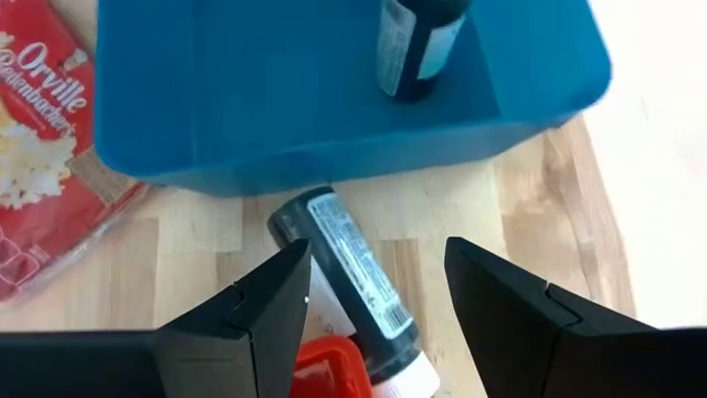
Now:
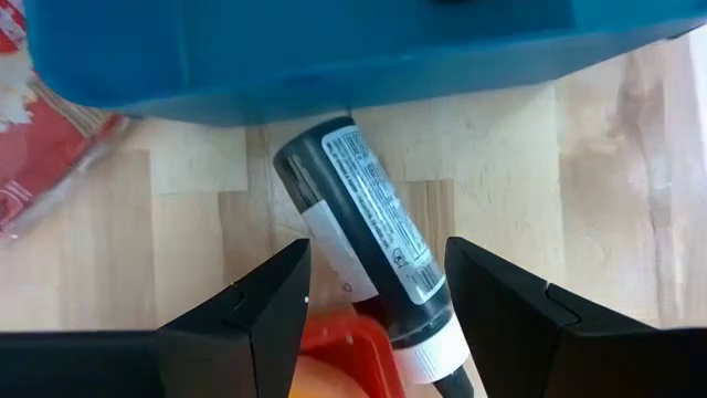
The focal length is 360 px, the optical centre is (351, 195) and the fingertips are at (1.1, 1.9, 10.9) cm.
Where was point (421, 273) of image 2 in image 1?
[392, 312]
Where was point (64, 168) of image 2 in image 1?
[84, 233]
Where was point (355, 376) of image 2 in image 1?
out of view
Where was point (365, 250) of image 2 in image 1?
[343, 292]
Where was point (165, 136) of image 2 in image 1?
[173, 206]
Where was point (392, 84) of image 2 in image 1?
[365, 161]
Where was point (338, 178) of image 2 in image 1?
[321, 233]
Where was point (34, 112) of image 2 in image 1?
[66, 186]
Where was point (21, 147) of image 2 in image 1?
[49, 215]
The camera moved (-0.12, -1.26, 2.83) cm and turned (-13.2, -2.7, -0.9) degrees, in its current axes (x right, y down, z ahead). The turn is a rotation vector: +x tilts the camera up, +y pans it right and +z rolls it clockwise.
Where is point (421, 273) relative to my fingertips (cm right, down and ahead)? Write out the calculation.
Same point in image 1: (392, 312)
Lens distortion: small
Corrected for the turn = (392, 312) rotated by (13.2, 2.7, 0.9) degrees = (406, 226)
Disparity in y = 226 - 273 = -47 px
Pixels from centre = 226 - 195 = 31 px
Depth = (focal length * move down - pixels from centre * move ahead) / disparity = (360 * (-1.26) - 31 * 2.83) / (-47) = (-453.6 - 87.73) / (-47) = -541.33 / (-47) = 11.5 cm
Right of the camera = (x - centre x) * depth / focal length = (421 - 351) * 11.5 / 360 = 2.2 cm
Down from the camera = (y - centre y) * depth / focal length = (273 - 195) * 11.5 / 360 = 2.5 cm
Offset = (right, down, depth) - fingertips = (2.2, 2.5, 11.5) - (1.1, 1.9, 10.9) = (1.1, 0.6, 0.6) cm
Between the fingers? yes
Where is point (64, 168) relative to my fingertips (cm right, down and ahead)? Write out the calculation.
Same point in image 1: (84, 233)
Lens distortion: small
Corrected for the turn = (84, 233) rotated by (13.2, 2.7, 0.9) degrees = (109, 146)
Disparity in x = 109 - 64 = 45 px
Pixels from centre = 109 - 351 = -242 px
Depth = (focal length * move right - pixels from centre * move ahead) / disparity = (360 * (-0.12) - (-242) * 2.83) / 45 = (-43.2 - (-684.86)) / 45 = 641.66 / 45 = 14.3 cm
Right of the camera: about -11.6 cm
Down from the camera: about -1.1 cm
Offset = (right, down, depth) - fingertips = (-11.6, -1.1, 14.3) - (1.1, 1.9, 10.9) = (-12.7, -3.0, 3.4) cm
Between the fingers? no
